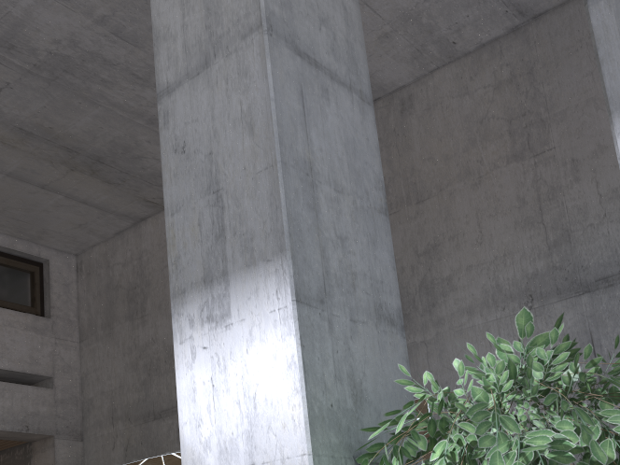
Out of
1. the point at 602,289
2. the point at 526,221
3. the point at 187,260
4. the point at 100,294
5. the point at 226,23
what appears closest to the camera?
the point at 187,260

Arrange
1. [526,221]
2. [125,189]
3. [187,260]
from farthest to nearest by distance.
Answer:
[125,189], [526,221], [187,260]

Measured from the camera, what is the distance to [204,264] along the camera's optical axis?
82.6 inches

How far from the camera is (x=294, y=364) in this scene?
1830 millimetres

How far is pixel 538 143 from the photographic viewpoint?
547 centimetres

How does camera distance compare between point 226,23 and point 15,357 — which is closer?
point 226,23

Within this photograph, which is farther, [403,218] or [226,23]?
[403,218]

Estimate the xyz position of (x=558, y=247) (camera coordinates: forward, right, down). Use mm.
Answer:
(5175, 1531, 103)

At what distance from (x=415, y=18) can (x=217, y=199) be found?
12.5 feet

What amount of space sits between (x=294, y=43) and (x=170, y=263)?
0.66 meters

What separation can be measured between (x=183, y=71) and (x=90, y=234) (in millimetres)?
5811

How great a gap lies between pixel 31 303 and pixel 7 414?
1.19 metres

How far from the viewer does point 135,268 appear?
763cm

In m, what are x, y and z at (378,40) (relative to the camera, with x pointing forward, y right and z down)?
(5.75, 0.45, -1.24)

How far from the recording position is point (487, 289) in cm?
538

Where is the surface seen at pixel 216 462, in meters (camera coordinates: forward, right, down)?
(1.89, -0.22, 0.55)

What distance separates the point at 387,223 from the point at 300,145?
15.6 inches

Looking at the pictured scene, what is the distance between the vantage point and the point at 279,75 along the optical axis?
2.16m

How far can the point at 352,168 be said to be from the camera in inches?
91.2

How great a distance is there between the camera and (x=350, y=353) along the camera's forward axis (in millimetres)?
2001

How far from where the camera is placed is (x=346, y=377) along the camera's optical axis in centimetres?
195

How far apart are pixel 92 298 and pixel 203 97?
602 centimetres

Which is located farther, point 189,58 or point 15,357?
point 15,357
